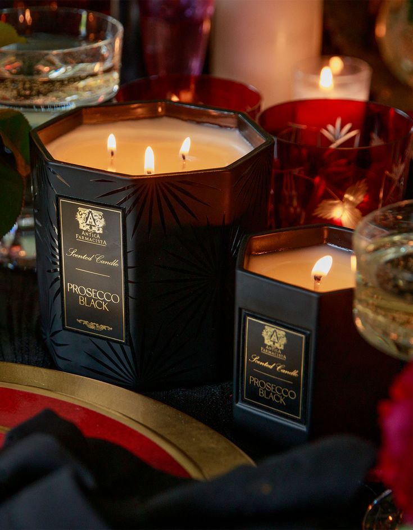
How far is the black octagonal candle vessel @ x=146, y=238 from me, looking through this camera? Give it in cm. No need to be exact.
59 centimetres
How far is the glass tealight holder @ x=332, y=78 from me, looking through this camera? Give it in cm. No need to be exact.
87 centimetres
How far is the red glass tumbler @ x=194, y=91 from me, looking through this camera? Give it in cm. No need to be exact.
80 centimetres
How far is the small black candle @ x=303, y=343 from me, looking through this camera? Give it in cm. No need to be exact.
55 centimetres
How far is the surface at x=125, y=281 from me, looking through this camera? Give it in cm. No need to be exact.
60 centimetres
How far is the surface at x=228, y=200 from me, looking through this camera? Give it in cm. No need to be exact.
59 centimetres
